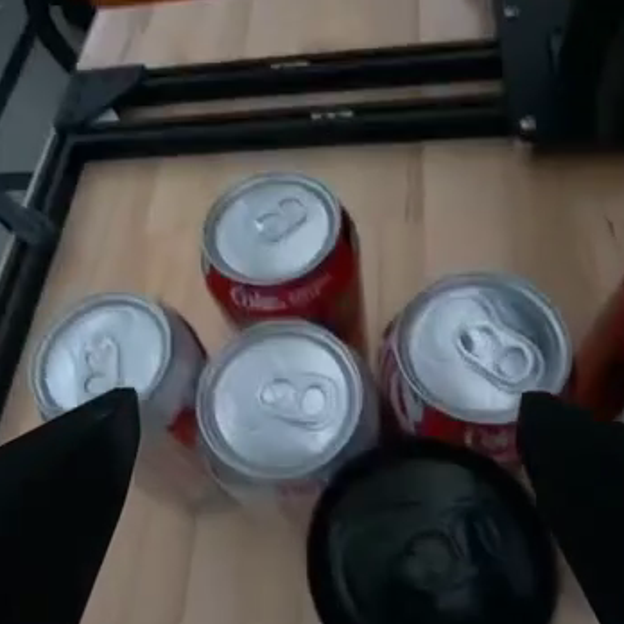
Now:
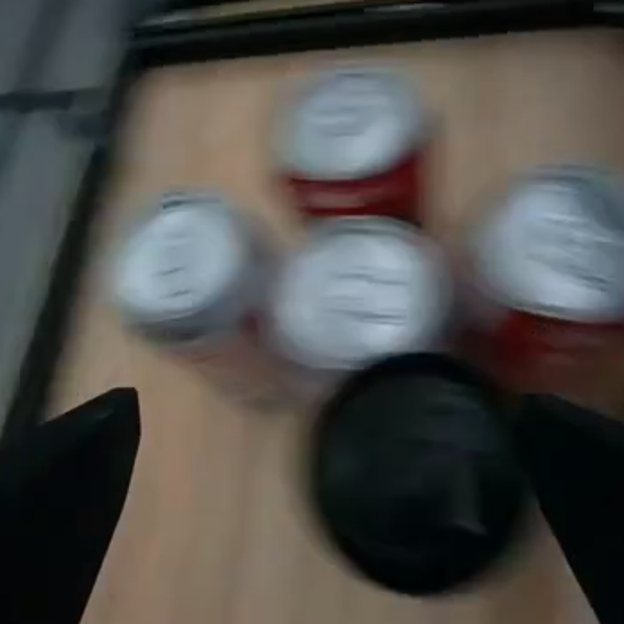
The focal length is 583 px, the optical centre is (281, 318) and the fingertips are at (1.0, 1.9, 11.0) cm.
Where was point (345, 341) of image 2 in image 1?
[271, 448]
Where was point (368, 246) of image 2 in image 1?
[293, 350]
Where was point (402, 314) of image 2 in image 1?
[325, 420]
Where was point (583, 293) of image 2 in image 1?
[494, 396]
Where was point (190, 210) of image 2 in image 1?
[118, 310]
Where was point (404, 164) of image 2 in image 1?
[328, 269]
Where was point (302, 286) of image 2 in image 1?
[230, 389]
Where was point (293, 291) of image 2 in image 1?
[221, 395]
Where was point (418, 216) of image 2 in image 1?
[339, 321]
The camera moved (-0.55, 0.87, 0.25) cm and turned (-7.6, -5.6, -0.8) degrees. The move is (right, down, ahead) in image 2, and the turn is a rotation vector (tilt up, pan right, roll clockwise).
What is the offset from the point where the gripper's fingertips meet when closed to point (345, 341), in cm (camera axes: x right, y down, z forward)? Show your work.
Match in image 1: (271, 448)
Lens distortion: small
Corrected for the turn = (271, 448) rotated by (7.6, 5.6, 0.8) degrees = (327, 369)
Shift in y = 369 - 341 = 28 px
Pixels from centre = 369 - 318 = 51 px
Depth = (focal length * move down - pixels from centre * move ahead) / shift = (583 * 0.87 - 51 * 0.25) / 28 = (507.21 - 12.75) / 28 = 494.46 / 28 = 17.7 cm
Right of the camera = (x - centre x) * depth / focal length = (345 - 281) * 17.7 / 583 = 1.9 cm
Down from the camera = (y - centre y) * depth / focal length = (341 - 318) * 17.7 / 583 = 0.7 cm
Offset = (right, down, depth) - fingertips = (1.9, 0.7, 17.7) - (1.0, 1.9, 11.0) = (0.9, -1.2, 6.7) cm
Between the fingers? no
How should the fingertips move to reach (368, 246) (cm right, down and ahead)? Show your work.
Match in image 1: (293, 350)
Lens distortion: small
Corrected for the turn = (293, 350) rotated by (7.6, 5.6, 0.8) degrees = (351, 273)
Shift in y = 273 - 246 = 27 px
Pixels from centre = 273 - 318 = -45 px
Depth = (focal length * move down - pixels from centre * move ahead) / shift = (583 * 0.87 - (-45) * 0.25) / 27 = (507.21 - (-11.25)) / 27 = 518.46 / 27 = 19.2 cm
Right of the camera = (x - centre x) * depth / focal length = (368 - 281) * 19.2 / 583 = 2.9 cm
Down from the camera = (y - centre y) * depth / focal length = (246 - 318) * 19.2 / 583 = -2.4 cm
Offset = (right, down, depth) - fingertips = (2.9, -2.4, 19.2) - (1.0, 1.9, 11.0) = (1.9, -4.3, 8.2) cm
Between the fingers? no
